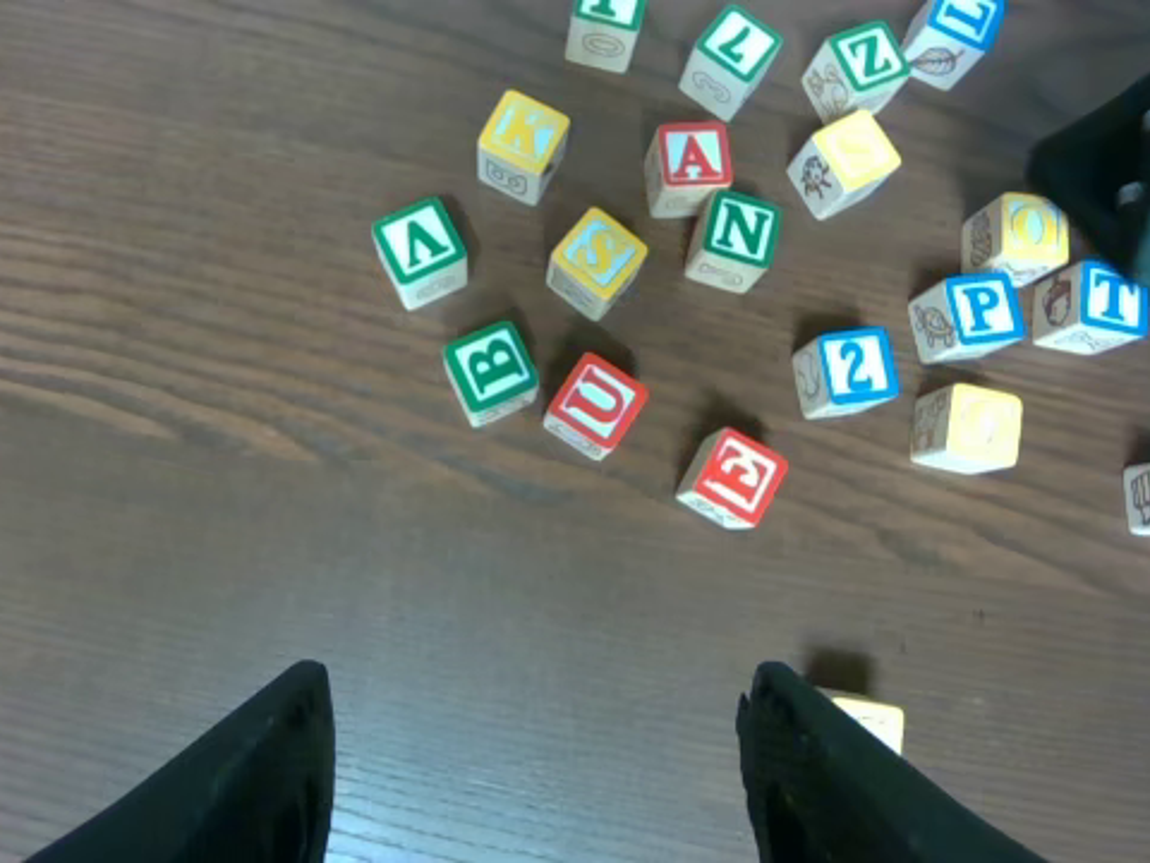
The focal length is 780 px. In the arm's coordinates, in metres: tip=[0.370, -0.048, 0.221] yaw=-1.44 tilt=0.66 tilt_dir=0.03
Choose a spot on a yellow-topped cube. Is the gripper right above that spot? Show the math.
Yellow-topped cube: at (521, 145)
Spot straight below the gripper: (480, 626)
Offset right in the image ≈ 0.012 m
Offset up in the image ≈ 0.196 m
Image right, in the arm's axes = (cos(yaw), sin(yaw)) = (cos(-1.44), sin(-1.44)) = (0.130, -0.991)
Image up, in the arm's axes = (-sin(yaw), cos(yaw)) = (0.991, 0.130)
Move = offset right * image right + offset up * image up = 0.012 * (0.130, -0.991) + 0.196 * (0.991, 0.130) = (0.196, 0.014) m
New position = tip + move = (0.370, -0.048) + (0.196, 0.014) = (0.566, -0.034) m
Length of the move = sqrt(0.196^2 + 0.014^2) = 0.196 m
Lined up (within 0.02 m)? 0.196 >= 0.02, so no
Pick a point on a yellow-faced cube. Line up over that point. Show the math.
Yellow-faced cube: at (602, 252)
Spot straight below the gripper: (480, 626)
Offset right in the image ≈ 0.046 m
Offset up in the image ≈ 0.149 m
Image right, in the arm's axes = (cos(yaw), sin(yaw)) = (cos(-1.44), sin(-1.44)) = (0.130, -0.991)
Image up, in the arm's axes = (-sin(yaw), cos(yaw)) = (0.991, 0.130)
Move = offset right * image right + offset up * image up = 0.046 * (0.130, -0.991) + 0.149 * (0.991, 0.130) = (0.154, -0.026) m
New position = tip + move = (0.370, -0.048) + (0.154, -0.026) = (0.524, -0.074) m
Length of the move = sqrt(0.154^2 + (-0.026)^2) = 0.156 m
Lined up to begin with (within 0.02 m)? 0.156 >= 0.02, so no
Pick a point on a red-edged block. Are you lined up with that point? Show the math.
Red-edged block: at (597, 406)
Spot straight below the gripper: (480, 626)
Offset right in the image ≈ 0.044 m
Offset up in the image ≈ 0.086 m
Image right, in the arm's axes = (cos(yaw), sin(yaw)) = (cos(-1.44), sin(-1.44)) = (0.130, -0.991)
Image up, in the arm's axes = (-sin(yaw), cos(yaw)) = (0.991, 0.130)
Move = offset right * image right + offset up * image up = 0.044 * (0.130, -0.991) + 0.086 * (0.991, 0.130) = (0.091, -0.032) m
New position = tip + move = (0.370, -0.048) + (0.091, -0.032) = (0.461, -0.080) m
Length of the move = sqrt(0.091^2 + (-0.032)^2) = 0.096 m
Lined up (within 0.02 m)? 0.096 >= 0.02, so no
